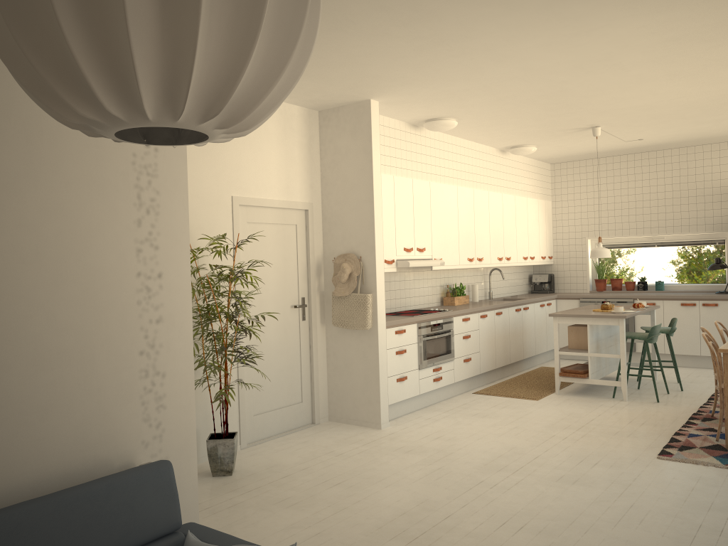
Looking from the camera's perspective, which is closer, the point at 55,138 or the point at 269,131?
the point at 55,138

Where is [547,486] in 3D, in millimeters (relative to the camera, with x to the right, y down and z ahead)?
(1166, 1390, 4015)

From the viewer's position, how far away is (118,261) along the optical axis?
7.65 feet

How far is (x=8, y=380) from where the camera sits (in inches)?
79.5

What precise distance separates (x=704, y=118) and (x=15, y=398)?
23.0 feet

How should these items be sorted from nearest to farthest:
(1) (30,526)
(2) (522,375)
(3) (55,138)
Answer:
(1) (30,526)
(3) (55,138)
(2) (522,375)

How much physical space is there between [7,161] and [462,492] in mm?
3149

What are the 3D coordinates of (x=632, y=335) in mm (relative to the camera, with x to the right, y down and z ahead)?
(2737, 682, 6429)

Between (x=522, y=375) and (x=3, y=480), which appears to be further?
(x=522, y=375)

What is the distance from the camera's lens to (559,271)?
959cm

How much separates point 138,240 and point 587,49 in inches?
135

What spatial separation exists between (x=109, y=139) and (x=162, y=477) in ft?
4.03

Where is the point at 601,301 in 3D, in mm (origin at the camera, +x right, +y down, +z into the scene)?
(3261, 458, 8644)

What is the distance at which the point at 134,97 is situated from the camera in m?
0.91

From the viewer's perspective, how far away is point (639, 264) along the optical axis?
9056 mm

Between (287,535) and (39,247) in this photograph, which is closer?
(39,247)

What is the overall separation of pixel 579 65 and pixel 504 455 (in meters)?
2.98

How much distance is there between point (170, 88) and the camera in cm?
91

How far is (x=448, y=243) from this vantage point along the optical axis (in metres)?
7.10

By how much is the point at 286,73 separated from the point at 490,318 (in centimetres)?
659

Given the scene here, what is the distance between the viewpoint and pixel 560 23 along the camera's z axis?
388cm

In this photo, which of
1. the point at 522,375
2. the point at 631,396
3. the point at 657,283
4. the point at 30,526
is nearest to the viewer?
the point at 30,526

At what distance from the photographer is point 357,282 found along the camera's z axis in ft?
18.6
